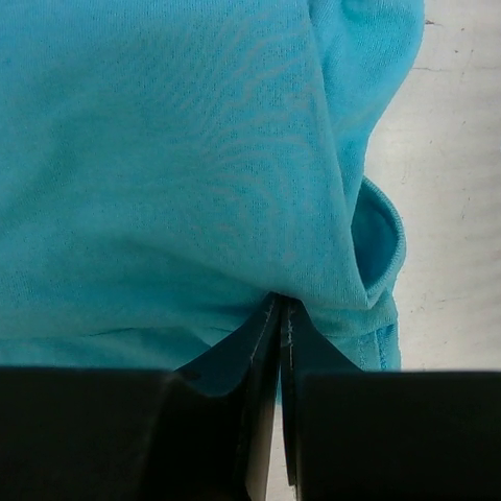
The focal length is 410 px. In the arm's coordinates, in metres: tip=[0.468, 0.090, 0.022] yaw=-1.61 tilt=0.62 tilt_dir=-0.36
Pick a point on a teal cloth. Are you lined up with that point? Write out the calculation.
Teal cloth: pixel (166, 148)
Where the gripper would land if lowered vertically: (280, 298)
Offset right in the picture ≈ -0.036 m
Offset up in the picture ≈ 0.055 m
Picture right, in the arm's axes = (cos(yaw), sin(yaw)) = (cos(-1.61), sin(-1.61)) = (-0.039, -0.999)
Picture up, in the arm's axes = (-sin(yaw), cos(yaw)) = (0.999, -0.039)
Move = offset right × picture right + offset up × picture up = -0.036 × (-0.039, -0.999) + 0.055 × (0.999, -0.039) = (0.056, 0.034) m
Target = tip + move = (0.468, 0.090) + (0.056, 0.034) = (0.524, 0.124) m
Distance to move = √(0.056² + 0.034²) = 0.066 m
Lined up (within 0.02 m)? 0.066 ≥ 0.02, so no
